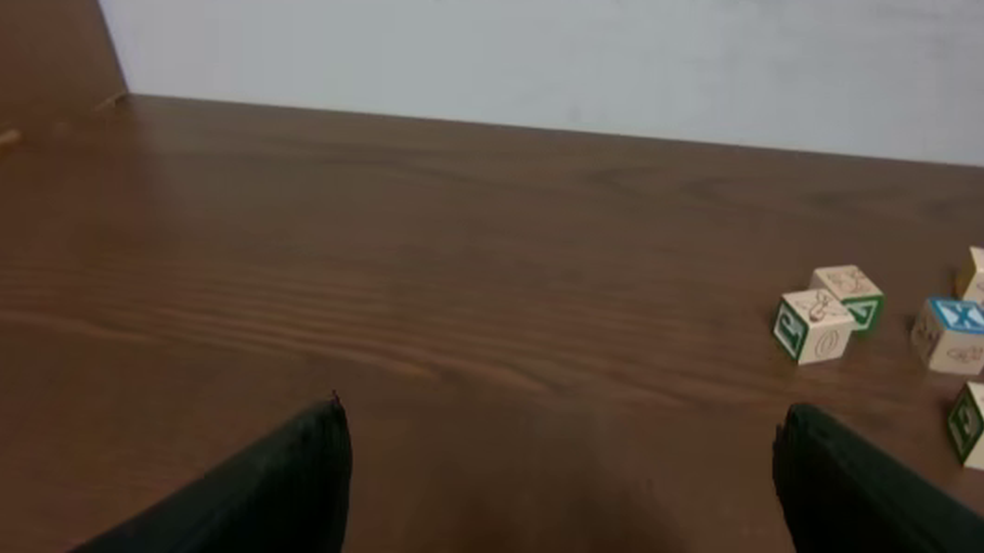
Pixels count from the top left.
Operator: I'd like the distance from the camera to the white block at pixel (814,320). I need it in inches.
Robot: 13.0 in
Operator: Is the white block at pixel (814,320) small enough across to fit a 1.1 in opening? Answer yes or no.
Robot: no
